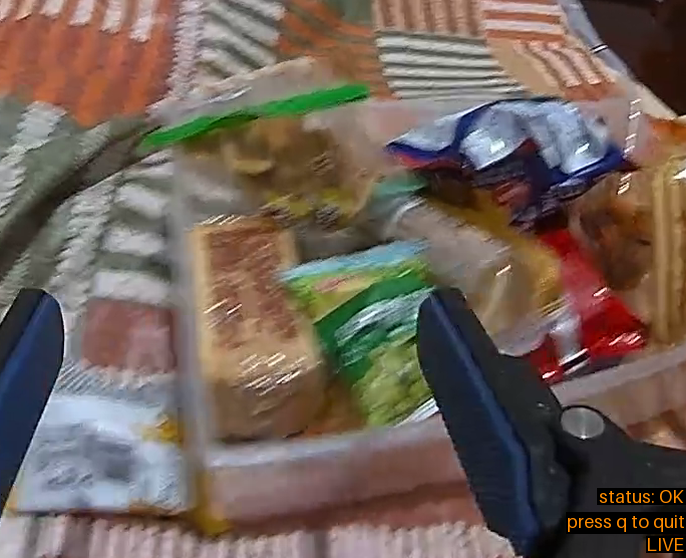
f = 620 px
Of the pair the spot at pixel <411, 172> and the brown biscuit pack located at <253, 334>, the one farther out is the spot at pixel <411, 172>.
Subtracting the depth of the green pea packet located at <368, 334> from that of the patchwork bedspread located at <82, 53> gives 7 inches.
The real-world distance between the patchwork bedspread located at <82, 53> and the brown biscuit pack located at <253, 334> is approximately 12 inches.
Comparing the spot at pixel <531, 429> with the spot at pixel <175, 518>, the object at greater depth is the spot at pixel <175, 518>.
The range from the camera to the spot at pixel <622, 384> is 8 inches.
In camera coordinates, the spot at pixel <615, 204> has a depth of 11 inches.
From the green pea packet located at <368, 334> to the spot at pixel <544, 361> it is 3 inches.
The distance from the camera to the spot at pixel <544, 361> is 10 inches.
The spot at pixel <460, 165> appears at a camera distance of 10 inches.
